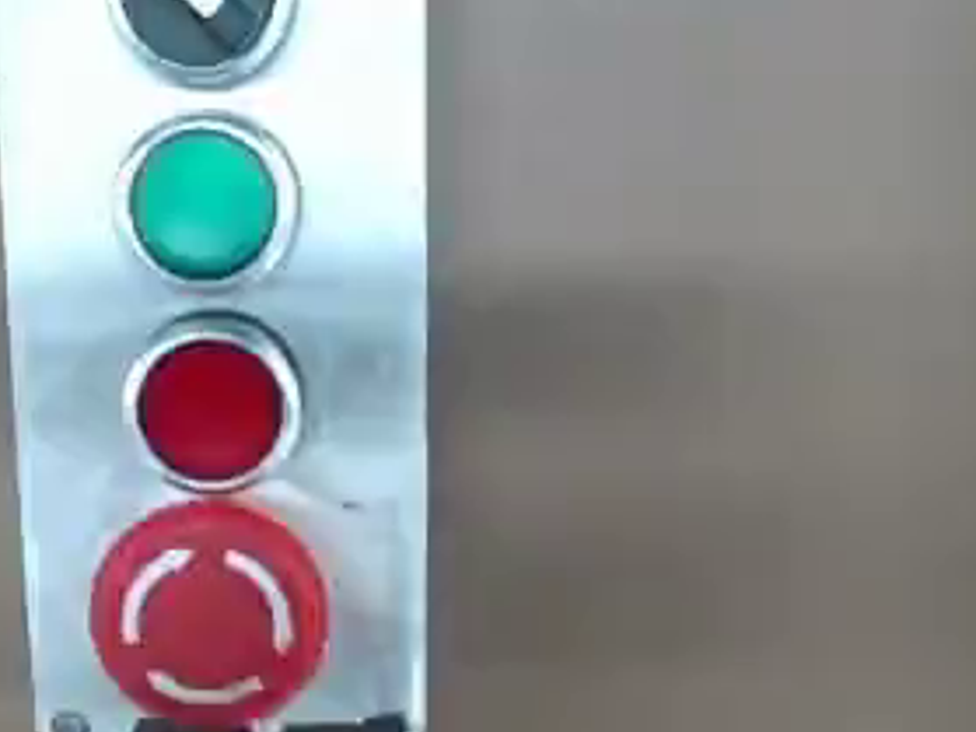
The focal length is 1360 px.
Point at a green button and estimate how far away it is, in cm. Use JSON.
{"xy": [208, 197], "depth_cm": 21.6}
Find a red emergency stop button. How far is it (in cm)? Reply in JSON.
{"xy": [208, 590], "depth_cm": 21.7}
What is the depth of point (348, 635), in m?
0.236
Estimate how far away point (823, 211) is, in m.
0.290
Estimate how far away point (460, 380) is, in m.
0.298
